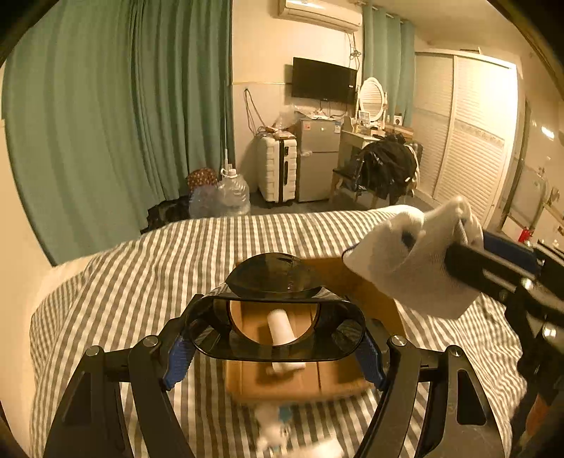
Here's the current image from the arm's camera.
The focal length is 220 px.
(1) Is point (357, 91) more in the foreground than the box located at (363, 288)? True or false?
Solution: False
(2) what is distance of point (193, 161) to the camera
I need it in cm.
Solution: Approximately 204.1 centimetres
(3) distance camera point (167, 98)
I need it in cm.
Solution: Approximately 155.6 centimetres
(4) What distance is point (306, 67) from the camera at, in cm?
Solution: Approximately 159.1 centimetres
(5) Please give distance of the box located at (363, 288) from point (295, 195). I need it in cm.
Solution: Approximately 180.0 centimetres
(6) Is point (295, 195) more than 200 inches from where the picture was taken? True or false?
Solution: False
